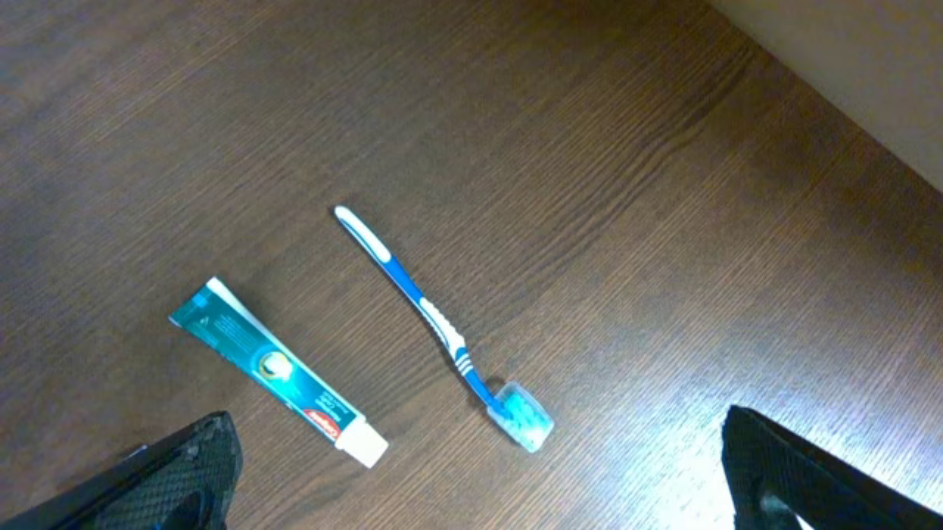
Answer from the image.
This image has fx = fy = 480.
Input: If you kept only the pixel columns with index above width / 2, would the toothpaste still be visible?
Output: no
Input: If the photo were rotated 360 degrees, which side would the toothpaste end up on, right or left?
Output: left
